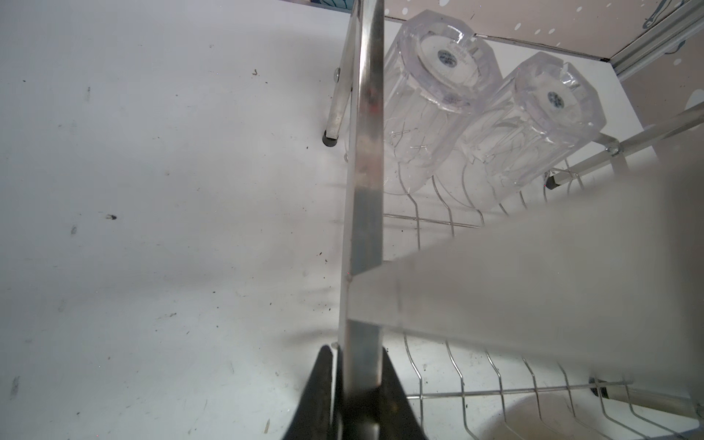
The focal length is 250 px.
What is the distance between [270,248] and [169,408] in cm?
12.2

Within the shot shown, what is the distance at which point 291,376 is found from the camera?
0.197 m

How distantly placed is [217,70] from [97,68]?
0.327 ft

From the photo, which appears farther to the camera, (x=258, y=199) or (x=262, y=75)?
(x=262, y=75)

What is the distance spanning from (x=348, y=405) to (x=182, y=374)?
174 mm

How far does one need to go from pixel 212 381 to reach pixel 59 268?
13.3 centimetres

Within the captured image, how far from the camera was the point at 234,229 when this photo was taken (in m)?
0.216

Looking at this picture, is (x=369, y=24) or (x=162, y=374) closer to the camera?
(x=369, y=24)

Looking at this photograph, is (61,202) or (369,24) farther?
(61,202)

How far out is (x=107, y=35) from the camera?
0.781 ft

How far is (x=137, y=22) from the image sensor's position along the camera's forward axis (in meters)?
0.250

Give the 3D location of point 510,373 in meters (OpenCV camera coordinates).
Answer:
(0.159, 0.148, 0.246)

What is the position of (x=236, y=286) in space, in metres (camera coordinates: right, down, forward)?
(-0.095, 0.056, 0.204)

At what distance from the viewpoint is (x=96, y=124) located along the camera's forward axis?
0.696ft

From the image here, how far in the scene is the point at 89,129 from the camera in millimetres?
209

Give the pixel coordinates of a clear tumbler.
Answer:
(430,106)

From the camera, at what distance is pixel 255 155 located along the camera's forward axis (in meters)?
0.241

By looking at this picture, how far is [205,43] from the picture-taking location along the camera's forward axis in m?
0.264
